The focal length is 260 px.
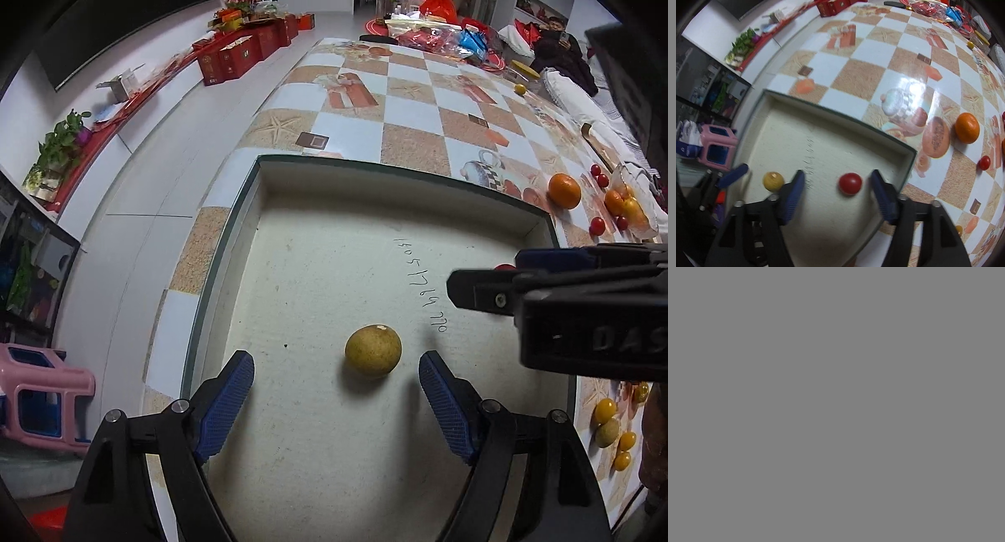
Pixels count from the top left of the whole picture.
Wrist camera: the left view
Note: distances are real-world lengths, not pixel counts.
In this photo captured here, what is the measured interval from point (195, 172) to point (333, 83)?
3.124 ft

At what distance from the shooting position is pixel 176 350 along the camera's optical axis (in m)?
0.131

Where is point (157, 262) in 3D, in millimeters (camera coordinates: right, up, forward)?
(-660, 82, 780)

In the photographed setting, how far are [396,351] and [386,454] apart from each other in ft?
0.192

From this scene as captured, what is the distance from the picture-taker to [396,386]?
0.412 ft

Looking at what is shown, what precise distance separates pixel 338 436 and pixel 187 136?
148.5cm

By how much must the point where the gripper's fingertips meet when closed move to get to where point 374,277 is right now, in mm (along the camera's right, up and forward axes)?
(23, 39, 17)

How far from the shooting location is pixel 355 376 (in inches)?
5.03

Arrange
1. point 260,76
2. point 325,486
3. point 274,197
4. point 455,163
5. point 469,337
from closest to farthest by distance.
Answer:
point 325,486 < point 469,337 < point 274,197 < point 455,163 < point 260,76

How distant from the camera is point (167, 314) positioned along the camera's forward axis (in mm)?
139

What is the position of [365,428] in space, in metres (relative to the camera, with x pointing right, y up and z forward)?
(0.015, -0.074, 0.118)

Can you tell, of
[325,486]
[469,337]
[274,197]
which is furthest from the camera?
[274,197]

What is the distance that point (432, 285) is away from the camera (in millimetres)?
146

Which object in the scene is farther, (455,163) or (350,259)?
(455,163)

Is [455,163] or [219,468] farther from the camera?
[455,163]

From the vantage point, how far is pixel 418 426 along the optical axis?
11.7 centimetres

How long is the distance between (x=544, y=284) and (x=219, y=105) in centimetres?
168.3

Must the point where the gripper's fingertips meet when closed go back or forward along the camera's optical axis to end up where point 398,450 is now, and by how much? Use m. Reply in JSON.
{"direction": "back", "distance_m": 0.018}

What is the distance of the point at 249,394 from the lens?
0.124 m

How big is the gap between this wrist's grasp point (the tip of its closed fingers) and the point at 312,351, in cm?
1.3

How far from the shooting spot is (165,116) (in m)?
1.082

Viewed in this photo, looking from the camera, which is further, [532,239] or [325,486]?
[532,239]

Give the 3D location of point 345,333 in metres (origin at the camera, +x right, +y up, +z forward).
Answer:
(0.005, -0.026, 0.136)

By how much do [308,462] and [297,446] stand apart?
0.036ft

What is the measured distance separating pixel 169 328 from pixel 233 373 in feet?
0.250

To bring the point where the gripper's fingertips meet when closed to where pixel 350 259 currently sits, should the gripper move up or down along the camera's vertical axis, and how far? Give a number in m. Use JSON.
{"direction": "up", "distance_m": 0.050}

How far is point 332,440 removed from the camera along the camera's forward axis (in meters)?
0.116
